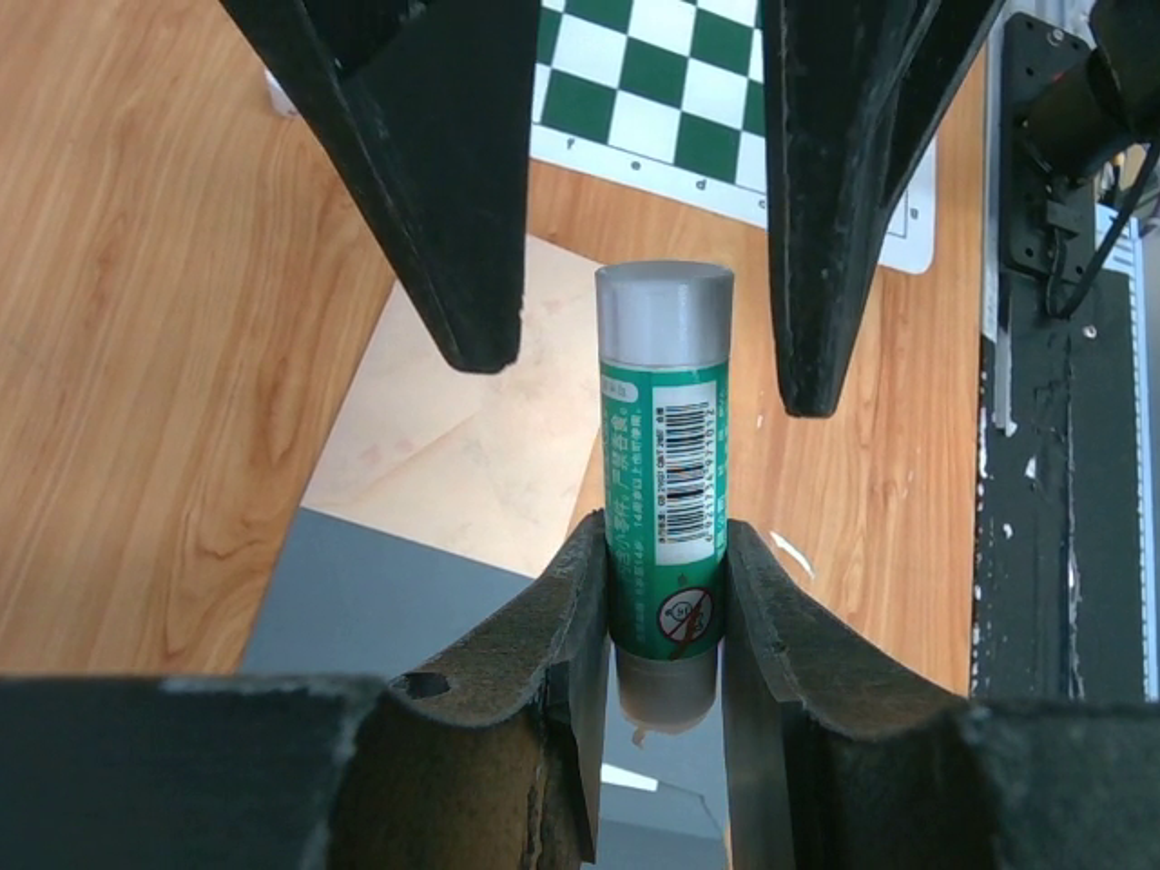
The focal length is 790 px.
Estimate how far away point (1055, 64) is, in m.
0.545
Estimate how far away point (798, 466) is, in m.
0.415
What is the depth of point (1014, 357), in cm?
48.1
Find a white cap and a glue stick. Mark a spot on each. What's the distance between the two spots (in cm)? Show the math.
White cap: at (666, 687), depth: about 12.5 cm
Glue stick: at (666, 299), depth: about 10.4 cm
Difference in the image plane: about 5.8 cm
Depth difference = 12.5 - 10.4 = 2.1 cm
Straight-line distance = sqrt(difference in the image plane^2 + depth difference^2) = sqrt(5.8^2 + 2.1^2) = 6.2 cm
